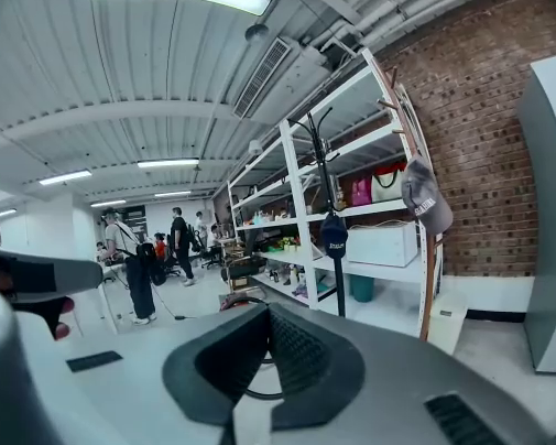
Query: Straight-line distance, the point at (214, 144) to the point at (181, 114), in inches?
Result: roughly 59.9 in
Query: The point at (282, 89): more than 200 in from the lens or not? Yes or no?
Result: no
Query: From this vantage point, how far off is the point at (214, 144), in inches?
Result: roughly 133.2 in
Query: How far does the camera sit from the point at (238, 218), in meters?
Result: roughly 3.500 m
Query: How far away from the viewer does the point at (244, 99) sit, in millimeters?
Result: roughly 1897 mm
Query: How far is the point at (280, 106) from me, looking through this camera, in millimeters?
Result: roughly 2052 mm
